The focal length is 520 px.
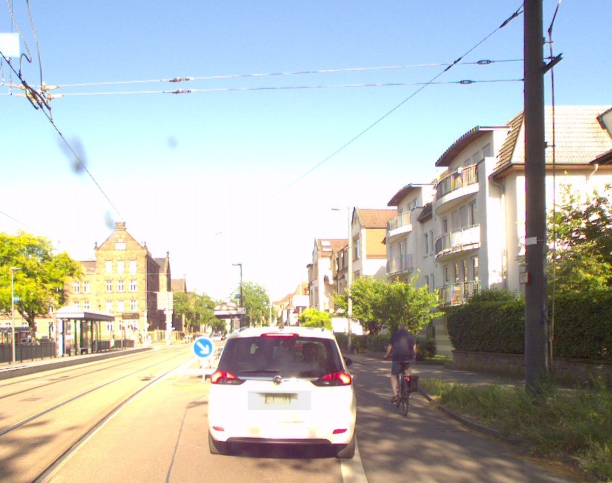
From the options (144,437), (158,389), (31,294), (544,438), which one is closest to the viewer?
(544,438)

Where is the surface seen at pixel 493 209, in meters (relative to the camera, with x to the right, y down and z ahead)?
(8.76, -1.29, 26.40)

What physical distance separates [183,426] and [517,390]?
5.52 meters

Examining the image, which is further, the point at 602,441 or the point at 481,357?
the point at 481,357

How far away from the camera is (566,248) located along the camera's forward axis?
68.0 ft

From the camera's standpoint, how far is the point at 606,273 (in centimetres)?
1810

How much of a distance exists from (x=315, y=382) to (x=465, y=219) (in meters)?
24.7

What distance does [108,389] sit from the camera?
538 inches

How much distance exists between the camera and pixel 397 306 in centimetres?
2896

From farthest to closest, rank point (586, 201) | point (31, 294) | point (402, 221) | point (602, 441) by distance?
point (31, 294)
point (402, 221)
point (586, 201)
point (602, 441)

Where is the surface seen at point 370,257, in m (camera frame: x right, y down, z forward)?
(5.94, 1.68, 50.98)

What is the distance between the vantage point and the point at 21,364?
22202mm

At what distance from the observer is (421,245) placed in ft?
117

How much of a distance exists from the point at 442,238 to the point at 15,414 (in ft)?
79.4

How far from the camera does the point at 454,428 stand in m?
8.48

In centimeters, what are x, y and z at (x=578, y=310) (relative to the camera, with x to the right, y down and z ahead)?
(629, 167, 1281)

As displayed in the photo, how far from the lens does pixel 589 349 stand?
12.4m

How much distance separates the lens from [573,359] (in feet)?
42.2

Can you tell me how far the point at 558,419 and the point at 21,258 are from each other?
178 feet

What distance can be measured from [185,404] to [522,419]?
256 inches

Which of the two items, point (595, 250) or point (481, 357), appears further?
point (595, 250)

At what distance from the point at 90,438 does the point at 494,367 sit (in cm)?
1309

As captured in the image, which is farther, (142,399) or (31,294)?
(31,294)
